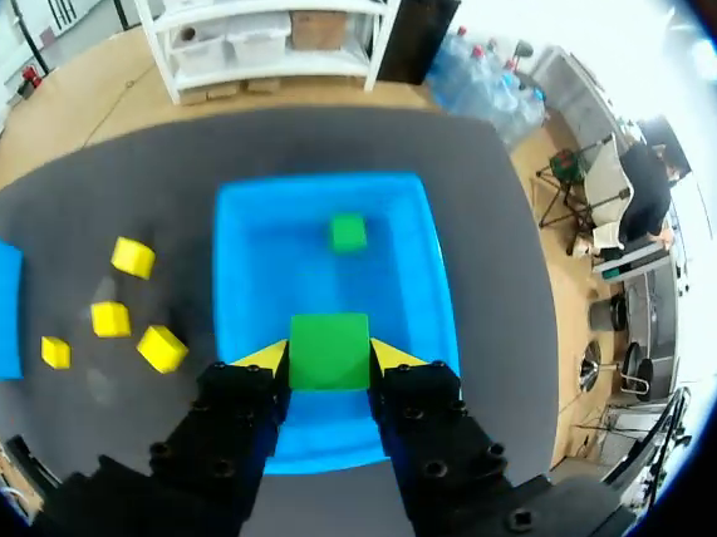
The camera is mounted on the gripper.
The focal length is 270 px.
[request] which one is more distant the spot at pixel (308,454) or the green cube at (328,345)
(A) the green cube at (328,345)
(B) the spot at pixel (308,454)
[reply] B
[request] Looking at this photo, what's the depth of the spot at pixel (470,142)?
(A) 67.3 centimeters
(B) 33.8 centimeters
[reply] B
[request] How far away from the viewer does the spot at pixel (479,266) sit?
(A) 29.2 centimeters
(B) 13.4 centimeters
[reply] A
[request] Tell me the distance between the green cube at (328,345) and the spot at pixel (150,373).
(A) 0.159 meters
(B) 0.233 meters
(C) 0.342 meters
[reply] B
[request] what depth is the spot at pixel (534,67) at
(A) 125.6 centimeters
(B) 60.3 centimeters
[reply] A
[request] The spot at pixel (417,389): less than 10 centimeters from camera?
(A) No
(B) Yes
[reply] B
